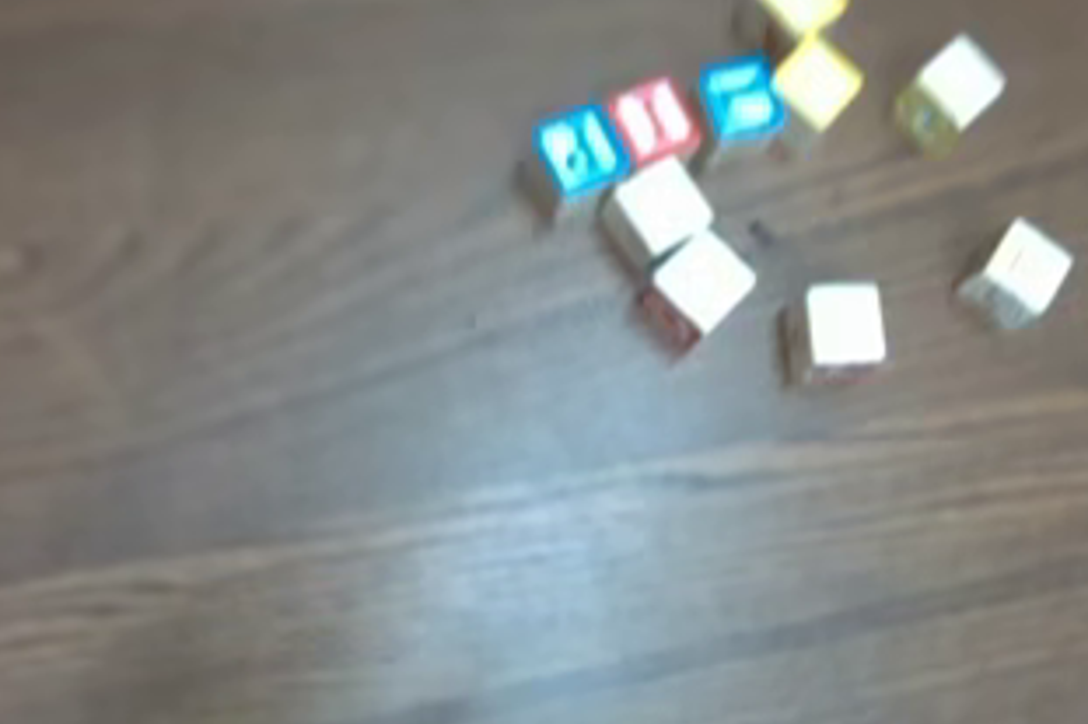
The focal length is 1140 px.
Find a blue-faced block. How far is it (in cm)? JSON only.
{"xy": [578, 166], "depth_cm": 43.7}
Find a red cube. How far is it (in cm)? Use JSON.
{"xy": [655, 120], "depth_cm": 44.8}
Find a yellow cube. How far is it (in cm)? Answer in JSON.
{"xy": [795, 8], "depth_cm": 47.3}
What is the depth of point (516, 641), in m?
0.42
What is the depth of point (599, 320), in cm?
45.8
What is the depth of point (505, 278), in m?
0.45
